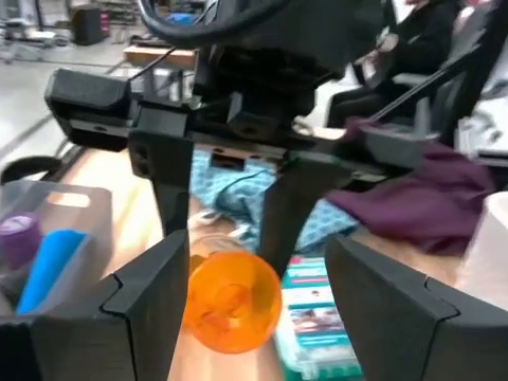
Poking the small purple roll at 17,229 so it moves away from the image's vertical centre line: left or right side?
Answer:
Right
Which side edge of the frame is the small blue roll at 61,242 closest to: right or left?
Answer:
Left
